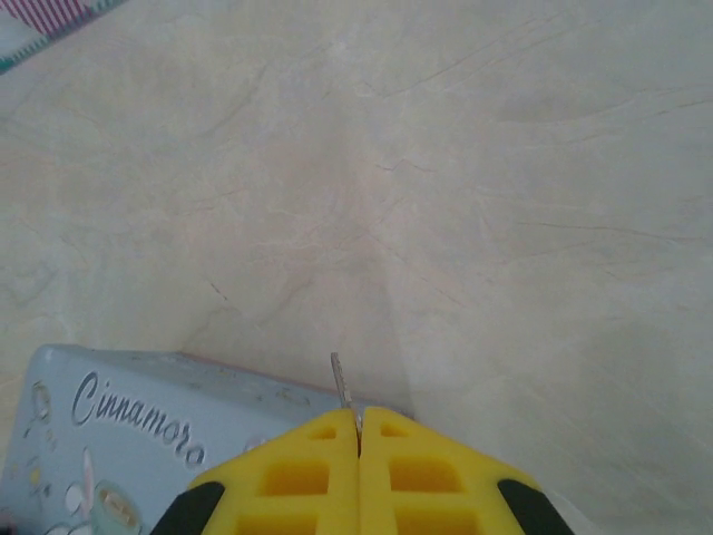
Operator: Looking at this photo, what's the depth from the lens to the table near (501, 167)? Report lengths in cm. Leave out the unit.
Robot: 18
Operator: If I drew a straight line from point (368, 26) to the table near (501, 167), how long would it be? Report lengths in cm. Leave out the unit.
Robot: 11
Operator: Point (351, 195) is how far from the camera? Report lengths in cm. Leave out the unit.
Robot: 22
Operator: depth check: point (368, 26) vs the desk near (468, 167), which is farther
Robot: point (368, 26)
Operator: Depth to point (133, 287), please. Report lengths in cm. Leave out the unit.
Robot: 30
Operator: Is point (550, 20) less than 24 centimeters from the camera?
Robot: yes
